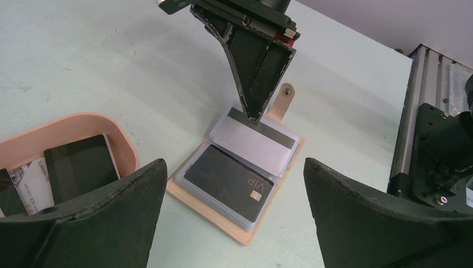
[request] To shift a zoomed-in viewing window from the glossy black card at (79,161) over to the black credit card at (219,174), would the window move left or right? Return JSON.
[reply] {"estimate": "right"}
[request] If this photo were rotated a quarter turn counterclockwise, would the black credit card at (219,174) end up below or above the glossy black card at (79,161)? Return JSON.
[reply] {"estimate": "above"}
